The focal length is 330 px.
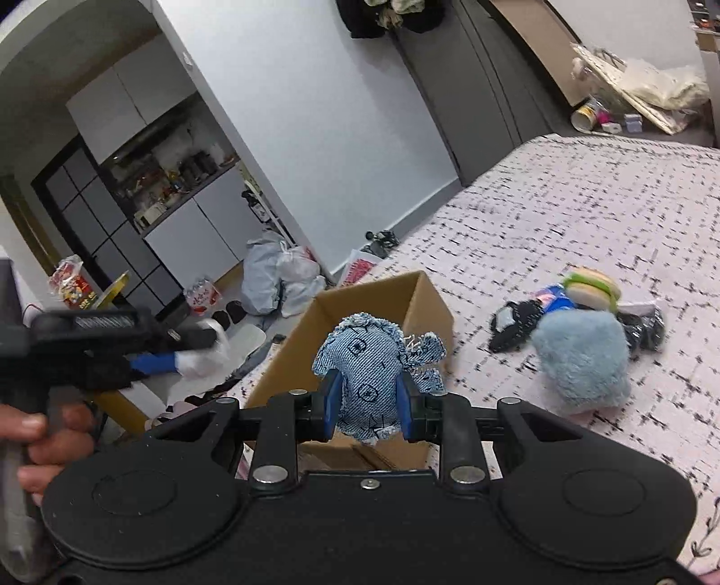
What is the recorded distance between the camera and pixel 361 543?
0.133ft

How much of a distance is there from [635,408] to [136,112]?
9.585 feet

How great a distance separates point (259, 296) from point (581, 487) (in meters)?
1.630

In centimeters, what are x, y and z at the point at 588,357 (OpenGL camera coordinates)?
(14.2, -3.9, -18.3)

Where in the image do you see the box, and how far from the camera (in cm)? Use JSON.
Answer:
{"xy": [427, 306], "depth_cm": 31.3}

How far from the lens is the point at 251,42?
103.8cm

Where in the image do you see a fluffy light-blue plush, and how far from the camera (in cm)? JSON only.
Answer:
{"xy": [583, 355], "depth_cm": 18.5}

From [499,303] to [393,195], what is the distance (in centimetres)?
132.6

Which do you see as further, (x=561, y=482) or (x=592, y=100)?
(x=592, y=100)

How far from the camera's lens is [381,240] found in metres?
1.456

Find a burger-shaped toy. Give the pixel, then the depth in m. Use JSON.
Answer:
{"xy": [592, 285], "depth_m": 0.215}

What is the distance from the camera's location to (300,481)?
0.057m

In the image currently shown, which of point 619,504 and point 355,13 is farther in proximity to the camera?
point 355,13

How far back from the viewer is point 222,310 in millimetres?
2072

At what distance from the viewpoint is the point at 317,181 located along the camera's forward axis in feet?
4.567

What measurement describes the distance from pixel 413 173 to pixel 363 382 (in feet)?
5.332

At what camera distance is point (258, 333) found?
5.198 feet

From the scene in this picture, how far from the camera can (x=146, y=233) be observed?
2.045 metres

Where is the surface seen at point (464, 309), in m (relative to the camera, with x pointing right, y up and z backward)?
(0.114, -0.015, -0.395)

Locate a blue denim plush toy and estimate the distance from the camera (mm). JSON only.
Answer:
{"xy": [369, 360], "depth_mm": 142}

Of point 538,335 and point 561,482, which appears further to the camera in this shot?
point 538,335
